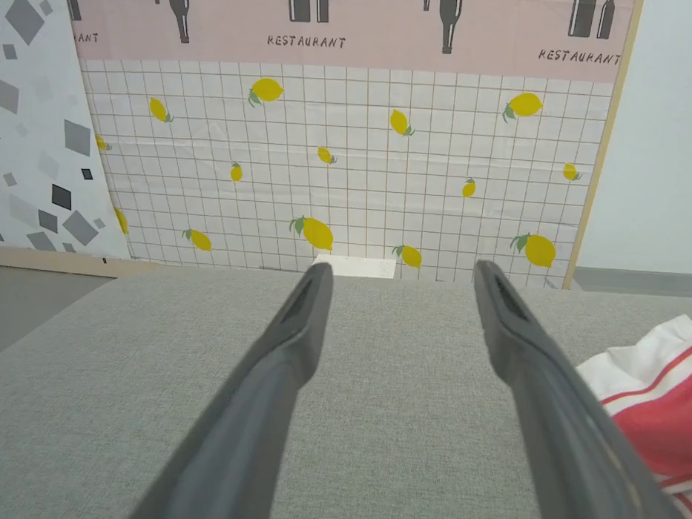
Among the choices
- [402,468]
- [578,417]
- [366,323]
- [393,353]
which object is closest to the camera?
[578,417]

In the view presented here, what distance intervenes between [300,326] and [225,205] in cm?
98.2

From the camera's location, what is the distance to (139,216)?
3.517ft

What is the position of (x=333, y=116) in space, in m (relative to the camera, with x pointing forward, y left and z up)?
(0.849, 0.029, 0.338)

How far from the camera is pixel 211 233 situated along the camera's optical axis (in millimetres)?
1054

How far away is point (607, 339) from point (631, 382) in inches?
5.45

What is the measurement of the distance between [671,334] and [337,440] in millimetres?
239

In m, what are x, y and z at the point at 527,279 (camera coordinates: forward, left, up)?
(0.934, -0.492, -0.055)

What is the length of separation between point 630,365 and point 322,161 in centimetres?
79.1

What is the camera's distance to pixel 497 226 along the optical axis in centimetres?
88.7

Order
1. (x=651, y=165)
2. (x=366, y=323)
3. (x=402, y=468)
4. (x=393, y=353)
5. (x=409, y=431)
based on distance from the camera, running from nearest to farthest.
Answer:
(x=402, y=468) < (x=409, y=431) < (x=393, y=353) < (x=366, y=323) < (x=651, y=165)

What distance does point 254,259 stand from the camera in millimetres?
1066

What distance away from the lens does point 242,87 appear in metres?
0.86

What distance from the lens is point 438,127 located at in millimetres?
813

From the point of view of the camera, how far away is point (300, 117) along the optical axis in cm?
86.4

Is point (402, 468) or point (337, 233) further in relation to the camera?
point (337, 233)

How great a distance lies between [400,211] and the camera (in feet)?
3.02

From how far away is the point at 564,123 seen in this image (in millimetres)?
753

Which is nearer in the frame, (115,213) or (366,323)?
(366,323)

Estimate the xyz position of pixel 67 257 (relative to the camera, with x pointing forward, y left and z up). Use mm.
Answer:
(1191, 850, 7)

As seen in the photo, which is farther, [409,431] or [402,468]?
[409,431]

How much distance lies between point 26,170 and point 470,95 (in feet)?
3.94

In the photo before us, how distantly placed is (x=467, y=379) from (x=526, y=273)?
0.75m
